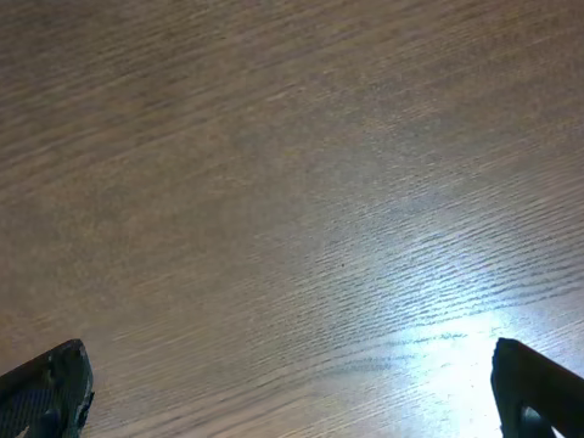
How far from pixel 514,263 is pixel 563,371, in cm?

17.7cm

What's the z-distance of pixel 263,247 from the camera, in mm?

212mm

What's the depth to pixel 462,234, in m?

0.226m

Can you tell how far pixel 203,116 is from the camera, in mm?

192mm

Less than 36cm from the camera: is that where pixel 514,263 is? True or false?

true

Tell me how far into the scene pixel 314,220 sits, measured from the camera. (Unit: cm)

21.2cm

